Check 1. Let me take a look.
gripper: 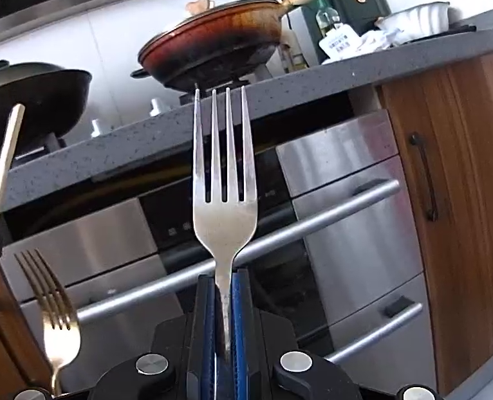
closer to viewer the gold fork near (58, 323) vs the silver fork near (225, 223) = the silver fork
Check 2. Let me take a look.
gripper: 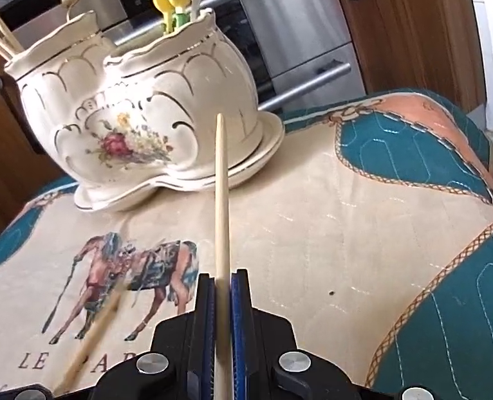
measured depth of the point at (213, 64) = 23 centimeters
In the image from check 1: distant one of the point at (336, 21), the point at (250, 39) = the point at (336, 21)
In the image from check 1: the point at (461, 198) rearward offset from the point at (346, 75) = 12 centimeters
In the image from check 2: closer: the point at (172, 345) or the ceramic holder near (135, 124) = the point at (172, 345)
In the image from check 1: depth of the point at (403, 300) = 62 centimeters
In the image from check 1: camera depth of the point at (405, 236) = 61 centimeters
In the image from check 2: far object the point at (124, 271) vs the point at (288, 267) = the point at (124, 271)
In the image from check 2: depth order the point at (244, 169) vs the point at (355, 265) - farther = the point at (244, 169)
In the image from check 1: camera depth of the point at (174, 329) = 10 centimeters
